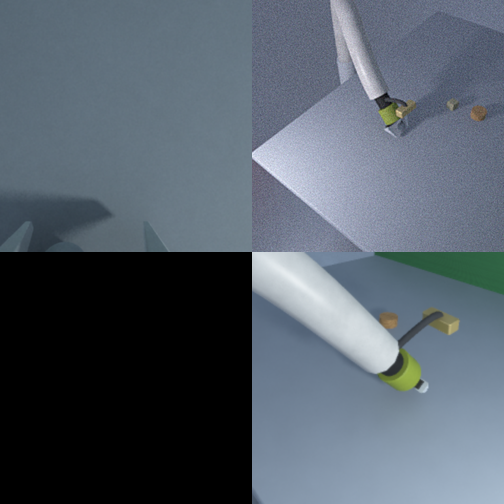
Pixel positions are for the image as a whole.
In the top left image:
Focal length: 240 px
the spot at pixel [80, 16] camera depth ... 161 millimetres.
estimated depth of the spot at pixel [59, 113] ... 147 millimetres.
camera depth of the spot at pixel [42, 149] ... 143 millimetres.
estimated depth of the spot at pixel [129, 162] ... 143 millimetres.
